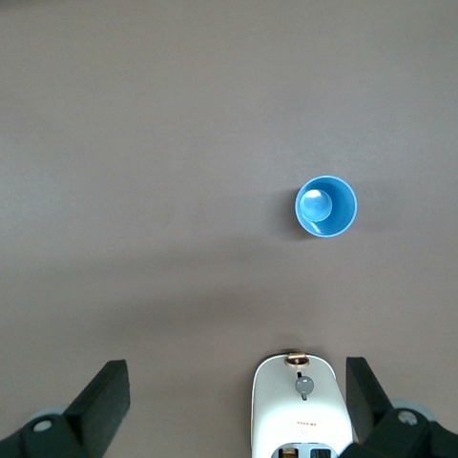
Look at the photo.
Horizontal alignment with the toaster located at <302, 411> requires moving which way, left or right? right
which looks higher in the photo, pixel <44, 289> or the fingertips pixel <44, 289>
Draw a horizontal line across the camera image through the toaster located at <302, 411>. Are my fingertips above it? yes
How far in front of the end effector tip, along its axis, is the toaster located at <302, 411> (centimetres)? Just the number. 28.1
